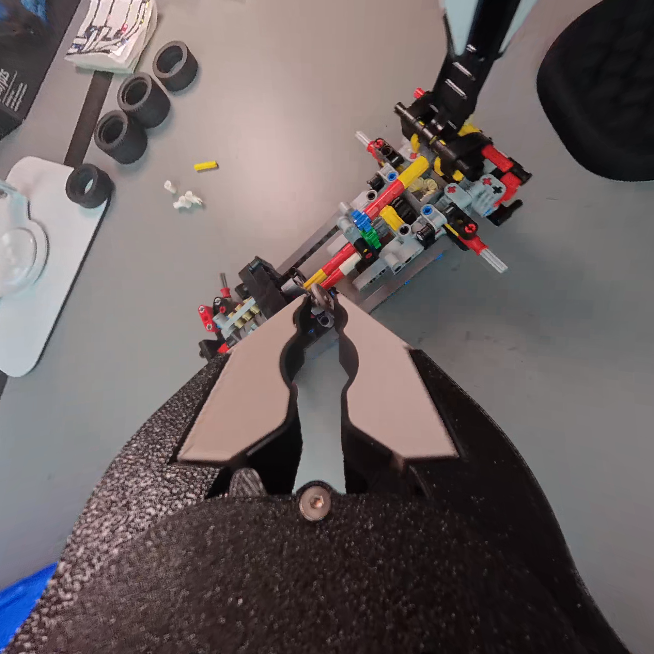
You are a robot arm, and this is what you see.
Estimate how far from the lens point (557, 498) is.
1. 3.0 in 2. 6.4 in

2

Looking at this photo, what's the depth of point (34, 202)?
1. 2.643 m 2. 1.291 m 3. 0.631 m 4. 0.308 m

4

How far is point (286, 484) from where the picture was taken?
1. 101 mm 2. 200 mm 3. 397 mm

2

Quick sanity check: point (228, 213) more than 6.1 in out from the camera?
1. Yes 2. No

1

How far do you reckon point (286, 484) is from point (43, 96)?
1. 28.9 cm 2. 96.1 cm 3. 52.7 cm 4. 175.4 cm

3

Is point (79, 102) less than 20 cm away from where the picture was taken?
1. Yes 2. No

2

